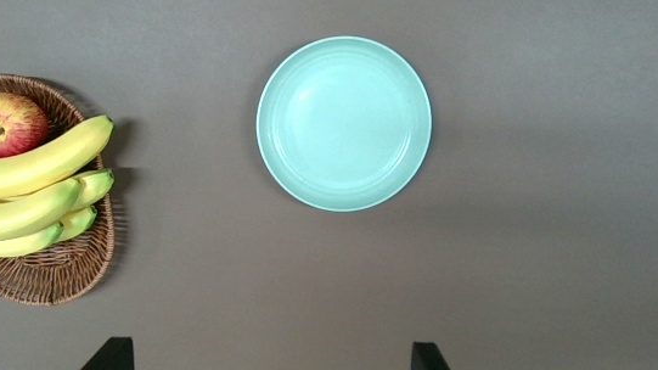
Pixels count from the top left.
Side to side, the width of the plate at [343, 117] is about 19.8 cm.
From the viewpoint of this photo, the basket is 59.3 cm away.
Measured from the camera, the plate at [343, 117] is 55.1 cm away.
